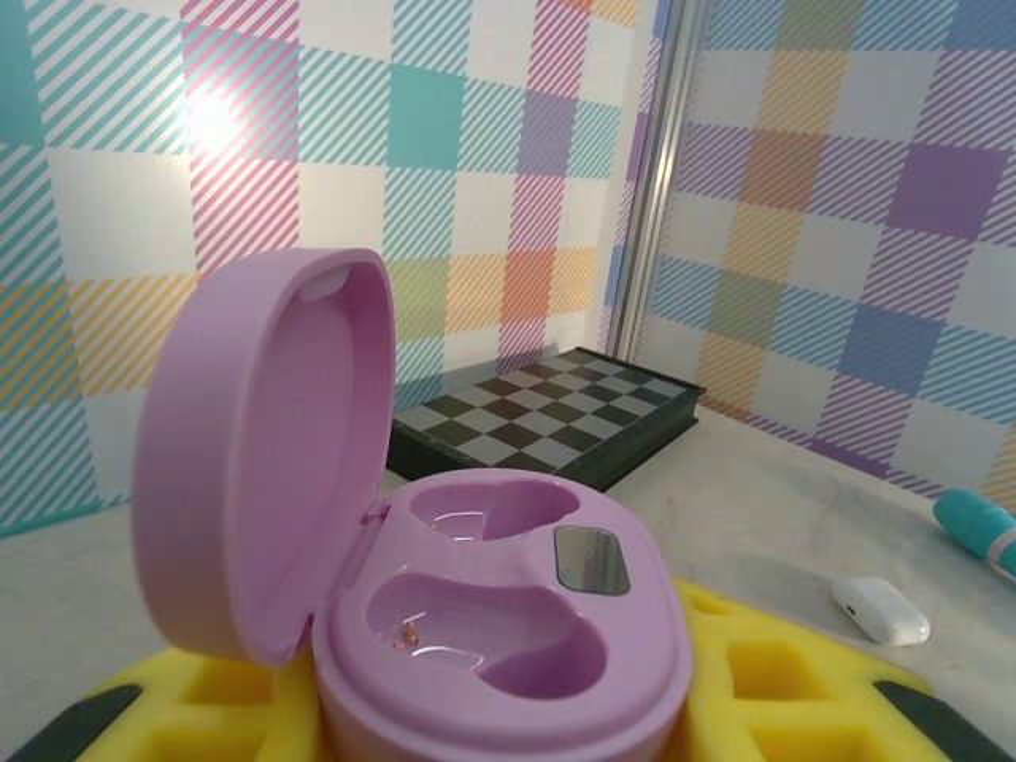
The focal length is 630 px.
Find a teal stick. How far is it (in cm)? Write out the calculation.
Location: (977, 527)
Opposite edges: (968, 552), (999, 506)
Size in the image = sqrt((999 - 968)**2 + (552 - 506)**2) = 55 px
True size ~ 4.7 cm
Distance from the camera = focal length * true size / size in the image = 630 * 4.7 / 55 = 53.8 cm
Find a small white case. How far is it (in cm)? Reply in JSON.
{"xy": [881, 608], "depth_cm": 42.3}
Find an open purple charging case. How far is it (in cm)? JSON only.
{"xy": [492, 635], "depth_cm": 6.8}
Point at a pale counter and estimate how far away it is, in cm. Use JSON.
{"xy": [778, 508], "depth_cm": 58.0}
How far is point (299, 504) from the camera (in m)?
0.083
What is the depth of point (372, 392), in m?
0.097
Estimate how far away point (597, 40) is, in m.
0.717
